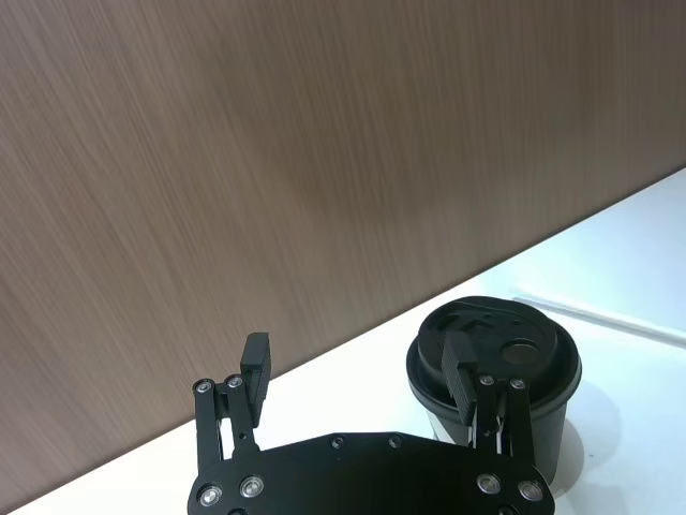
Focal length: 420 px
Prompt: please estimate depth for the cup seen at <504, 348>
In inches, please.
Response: 8.6

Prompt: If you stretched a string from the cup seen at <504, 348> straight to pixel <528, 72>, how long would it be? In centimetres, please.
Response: 34.4

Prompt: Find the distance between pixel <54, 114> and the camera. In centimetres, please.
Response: 28.2

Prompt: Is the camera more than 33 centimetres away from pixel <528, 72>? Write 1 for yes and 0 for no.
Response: 1

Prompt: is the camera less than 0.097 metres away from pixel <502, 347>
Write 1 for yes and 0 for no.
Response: 0

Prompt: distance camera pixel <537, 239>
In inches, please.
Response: 20.5

